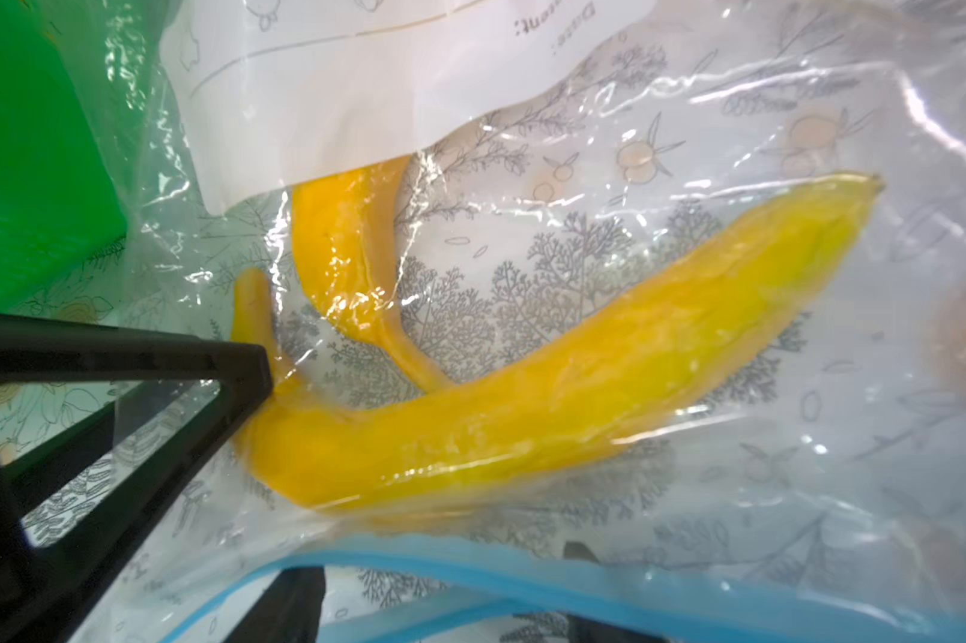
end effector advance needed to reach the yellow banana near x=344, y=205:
7.0 cm
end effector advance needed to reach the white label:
8.2 cm
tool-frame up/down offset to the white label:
up by 10.0 cm
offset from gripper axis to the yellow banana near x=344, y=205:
left by 3.0 cm, then up by 6.5 cm
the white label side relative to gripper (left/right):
left
